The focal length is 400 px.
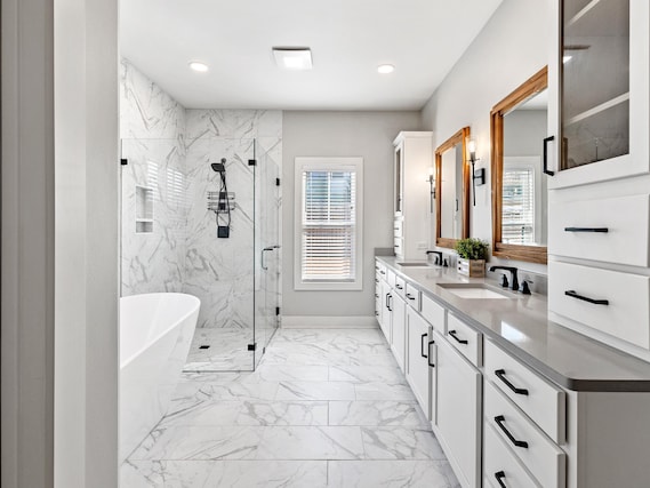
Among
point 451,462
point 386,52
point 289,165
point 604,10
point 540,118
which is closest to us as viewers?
point 604,10

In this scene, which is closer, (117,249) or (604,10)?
(117,249)

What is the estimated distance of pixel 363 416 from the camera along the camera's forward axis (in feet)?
8.80

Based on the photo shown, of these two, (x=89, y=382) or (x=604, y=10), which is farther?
(x=604, y=10)

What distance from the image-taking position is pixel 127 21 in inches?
114

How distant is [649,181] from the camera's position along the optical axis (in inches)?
40.9

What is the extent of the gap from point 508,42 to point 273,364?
3.17 meters

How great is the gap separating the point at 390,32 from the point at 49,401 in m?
3.20

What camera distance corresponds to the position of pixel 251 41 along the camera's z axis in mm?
3191

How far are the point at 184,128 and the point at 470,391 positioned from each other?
4.54m

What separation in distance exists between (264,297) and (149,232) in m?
1.32

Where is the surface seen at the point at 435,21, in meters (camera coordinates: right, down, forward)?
(0.81, -1.62, 2.88)

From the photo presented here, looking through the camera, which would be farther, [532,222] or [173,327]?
[173,327]

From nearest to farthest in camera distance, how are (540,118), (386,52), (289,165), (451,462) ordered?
(451,462) < (540,118) < (386,52) < (289,165)

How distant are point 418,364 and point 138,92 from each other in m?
3.48

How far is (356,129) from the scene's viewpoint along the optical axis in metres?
5.03

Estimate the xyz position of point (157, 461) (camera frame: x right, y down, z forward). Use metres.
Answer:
(-0.92, 1.19, 2.17)

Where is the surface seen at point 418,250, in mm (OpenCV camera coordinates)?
(1042, 76, 4403)

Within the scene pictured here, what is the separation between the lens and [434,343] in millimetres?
2173

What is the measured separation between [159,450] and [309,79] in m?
3.40

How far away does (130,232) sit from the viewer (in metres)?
3.60

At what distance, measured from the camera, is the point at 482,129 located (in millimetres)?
2966

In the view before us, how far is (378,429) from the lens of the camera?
2.51 meters
